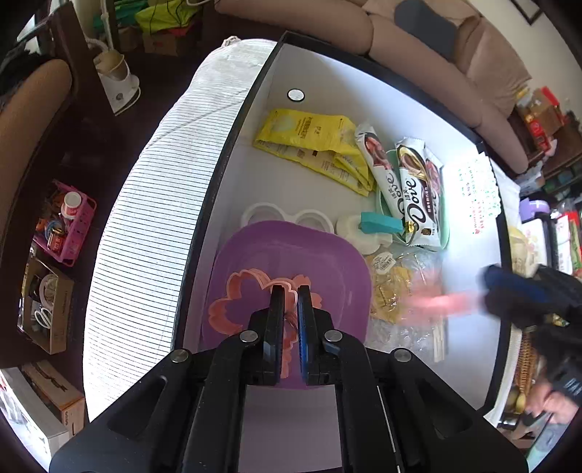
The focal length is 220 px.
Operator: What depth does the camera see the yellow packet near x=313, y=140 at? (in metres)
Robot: Approximately 0.218 metres
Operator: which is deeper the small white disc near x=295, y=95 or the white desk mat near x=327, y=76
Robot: The small white disc
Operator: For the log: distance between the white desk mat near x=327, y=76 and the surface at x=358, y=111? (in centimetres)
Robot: Approximately 5.8 centimetres
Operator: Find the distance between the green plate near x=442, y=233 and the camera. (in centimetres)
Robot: Approximately 25.0 centimetres
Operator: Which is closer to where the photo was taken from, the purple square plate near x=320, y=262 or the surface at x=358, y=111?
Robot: The purple square plate near x=320, y=262
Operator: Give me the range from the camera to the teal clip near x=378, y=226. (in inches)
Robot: Approximately 8.0 inches
